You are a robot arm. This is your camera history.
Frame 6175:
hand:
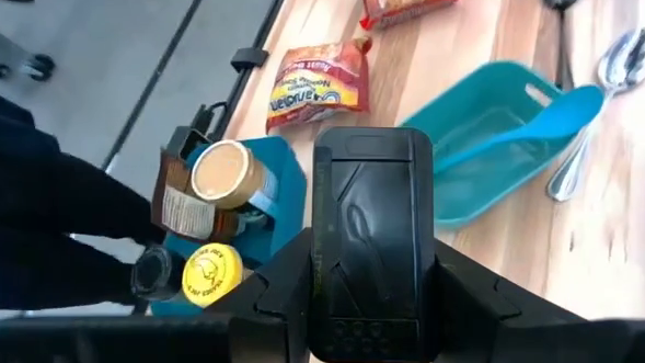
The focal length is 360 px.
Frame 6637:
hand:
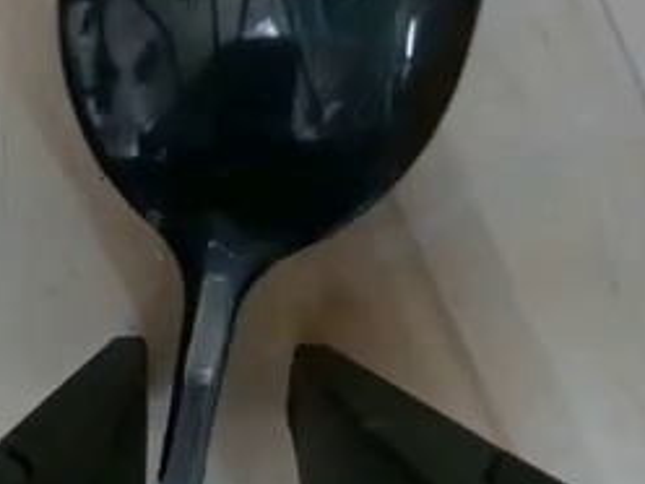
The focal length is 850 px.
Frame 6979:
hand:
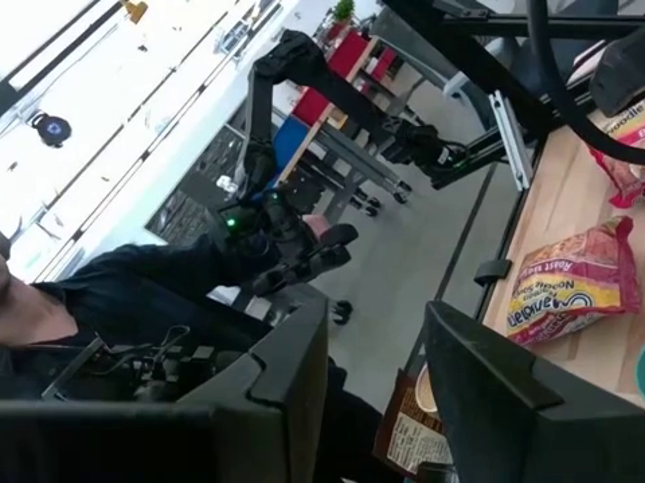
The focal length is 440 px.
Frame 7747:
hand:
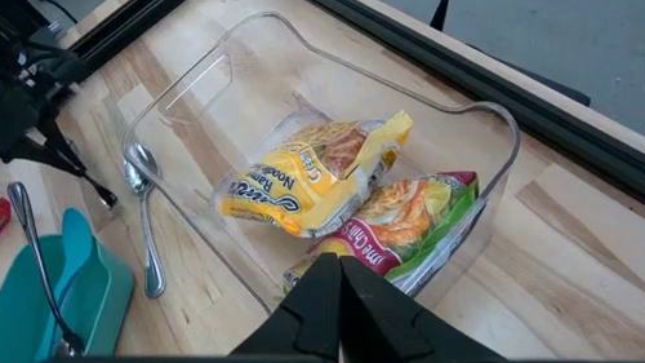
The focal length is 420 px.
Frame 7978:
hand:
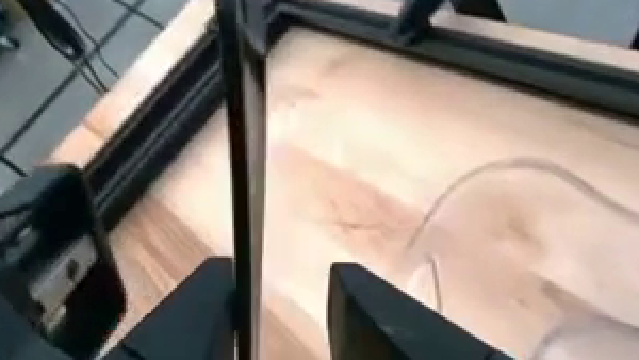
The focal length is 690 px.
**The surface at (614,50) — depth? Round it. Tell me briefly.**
41 cm from the camera.

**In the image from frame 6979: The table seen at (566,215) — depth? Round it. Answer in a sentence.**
The depth is 51 cm.

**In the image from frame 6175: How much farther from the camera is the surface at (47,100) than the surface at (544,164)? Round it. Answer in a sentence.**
It's 203 cm deeper.

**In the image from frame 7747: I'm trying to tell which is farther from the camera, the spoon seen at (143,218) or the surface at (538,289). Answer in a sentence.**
It's the spoon seen at (143,218).

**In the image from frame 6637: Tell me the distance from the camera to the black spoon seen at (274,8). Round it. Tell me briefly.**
About 8 cm from the camera.

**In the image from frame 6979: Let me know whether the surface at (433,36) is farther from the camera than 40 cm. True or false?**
True.

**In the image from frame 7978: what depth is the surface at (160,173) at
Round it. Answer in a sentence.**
It's roughly 57 cm from the lens.

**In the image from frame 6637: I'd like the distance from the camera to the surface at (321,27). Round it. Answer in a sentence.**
I'd say 8 cm.

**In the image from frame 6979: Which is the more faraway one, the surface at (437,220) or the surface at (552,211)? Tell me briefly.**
The surface at (437,220), I'd say.

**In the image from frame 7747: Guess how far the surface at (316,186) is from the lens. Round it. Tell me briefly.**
27 cm from the camera.

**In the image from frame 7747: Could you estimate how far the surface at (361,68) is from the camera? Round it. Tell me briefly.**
Somewhere near 43 cm.

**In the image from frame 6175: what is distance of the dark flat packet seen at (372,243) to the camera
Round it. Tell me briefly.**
Around 8 cm.

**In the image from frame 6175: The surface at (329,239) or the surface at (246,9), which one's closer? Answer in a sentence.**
That would be the surface at (329,239).

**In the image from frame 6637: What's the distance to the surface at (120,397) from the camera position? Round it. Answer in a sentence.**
I'd say 8 cm.

